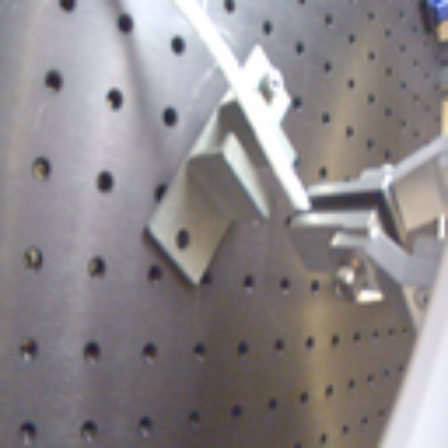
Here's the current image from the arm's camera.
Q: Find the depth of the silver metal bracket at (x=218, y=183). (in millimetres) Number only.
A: 148
